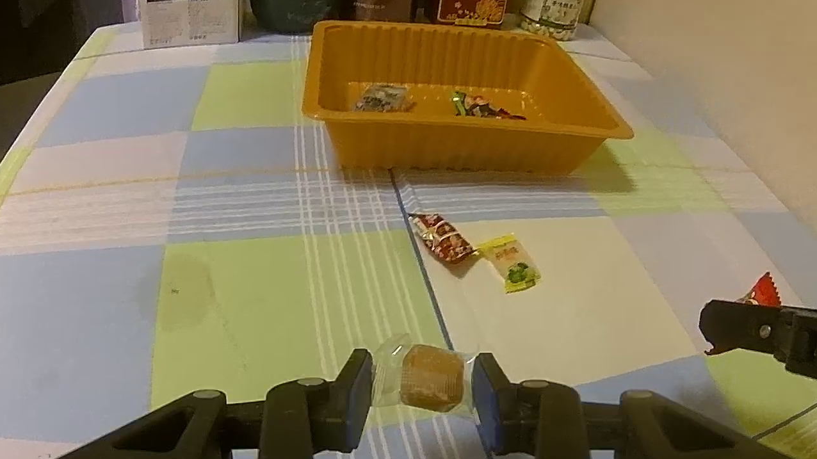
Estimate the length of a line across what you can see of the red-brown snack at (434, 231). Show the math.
Actual size ≈ 4.6 cm
Edge pixels: (416, 212), (462, 261)
Size in pixels = √((462 − 416)² + (261 − 212)²) = 67 px
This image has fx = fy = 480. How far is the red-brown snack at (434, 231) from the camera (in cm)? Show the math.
Depth = focal length × actual size ÷ size in pixels = 480 × 4.6 ÷ 67 = 33.0 cm
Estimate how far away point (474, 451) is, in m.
0.23
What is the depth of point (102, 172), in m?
0.34
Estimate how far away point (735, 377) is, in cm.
28.2
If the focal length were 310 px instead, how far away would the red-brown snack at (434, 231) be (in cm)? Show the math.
Depth = focal length × actual size ÷ size in pixels = 310 × 4.6 ÷ 67 = 21.3 cm
